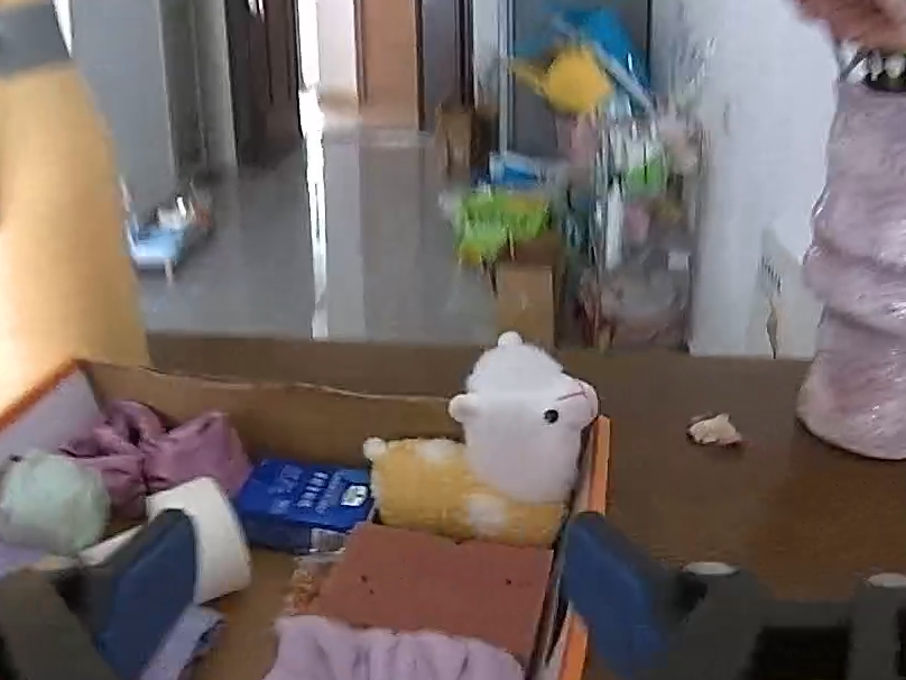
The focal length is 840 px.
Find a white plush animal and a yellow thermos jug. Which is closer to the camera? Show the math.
White plush animal: at (521, 413), depth ~ 37.8 cm
Yellow thermos jug: at (29, 221), depth ~ 49.8 cm
Depths: 37.8 < 49.8
Answer: white plush animal
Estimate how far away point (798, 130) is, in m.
1.25
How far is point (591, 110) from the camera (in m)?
2.45
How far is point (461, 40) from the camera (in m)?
4.49
